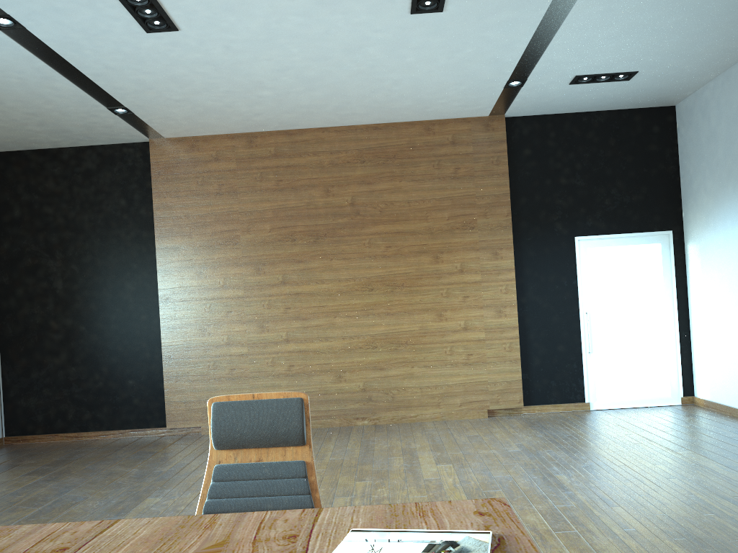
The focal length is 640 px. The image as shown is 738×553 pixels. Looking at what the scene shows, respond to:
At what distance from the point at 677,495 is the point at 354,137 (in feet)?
17.7

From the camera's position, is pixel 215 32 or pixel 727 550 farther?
pixel 215 32

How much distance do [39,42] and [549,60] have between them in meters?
4.50

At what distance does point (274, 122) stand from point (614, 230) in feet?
14.3

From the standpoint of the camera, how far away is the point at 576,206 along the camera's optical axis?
26.1ft

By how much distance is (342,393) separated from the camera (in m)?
7.89

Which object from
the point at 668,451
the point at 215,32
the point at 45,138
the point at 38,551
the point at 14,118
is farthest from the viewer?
the point at 45,138

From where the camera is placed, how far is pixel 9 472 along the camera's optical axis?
21.2 feet

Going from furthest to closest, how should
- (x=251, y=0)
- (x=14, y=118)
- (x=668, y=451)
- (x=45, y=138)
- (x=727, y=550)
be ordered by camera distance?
(x=45, y=138), (x=14, y=118), (x=668, y=451), (x=251, y=0), (x=727, y=550)

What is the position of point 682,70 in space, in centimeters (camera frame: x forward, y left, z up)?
(669, -328, 247)

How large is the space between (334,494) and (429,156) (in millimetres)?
4528

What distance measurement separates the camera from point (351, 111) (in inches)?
289

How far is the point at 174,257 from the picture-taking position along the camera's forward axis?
7.94 meters

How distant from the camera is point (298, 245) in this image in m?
7.91

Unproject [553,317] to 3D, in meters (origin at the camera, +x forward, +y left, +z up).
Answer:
(7.94, -2.29, -0.14)

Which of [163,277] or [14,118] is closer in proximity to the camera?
[14,118]

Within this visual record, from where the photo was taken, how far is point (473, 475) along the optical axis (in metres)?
5.26

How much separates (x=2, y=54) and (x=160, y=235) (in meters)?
2.97

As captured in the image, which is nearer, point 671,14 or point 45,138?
point 671,14

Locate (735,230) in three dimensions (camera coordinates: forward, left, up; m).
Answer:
(6.77, -3.89, 0.80)

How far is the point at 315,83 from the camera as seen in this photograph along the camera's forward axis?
6.38 m

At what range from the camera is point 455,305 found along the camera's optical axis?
787 cm

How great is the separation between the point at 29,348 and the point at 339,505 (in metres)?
5.39
